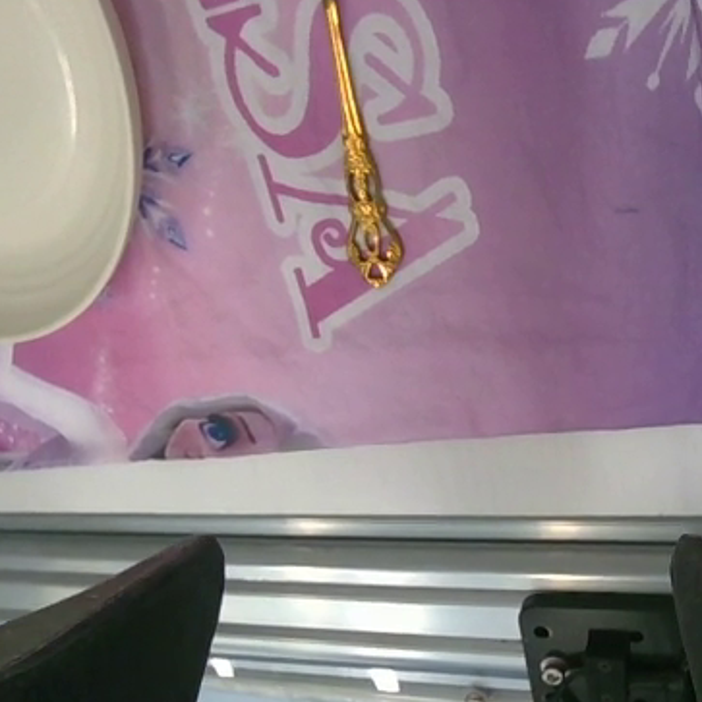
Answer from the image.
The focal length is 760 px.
**Question:** right shift needed to reach the purple ELSA placemat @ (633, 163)? Reply YES or NO.
**Answer:** YES.

**Question:** What forward distance along the tool axis separates the fingertips from the gold spoon, in centimeters? A rough figure will do. Reply in plain English.
**Answer:** Looks like 14 cm.

**Question:** how far forward must the claw go to be level with the purple ELSA placemat
(in centimeters) A rough figure will do. Reply in plain English.
**Answer:** Approx. 13 cm.

**Question:** Which way should I jog the tool to line it up with the gold spoon, left or right? Reply in plain English.
**Answer:** For the gold spoon, it's left.

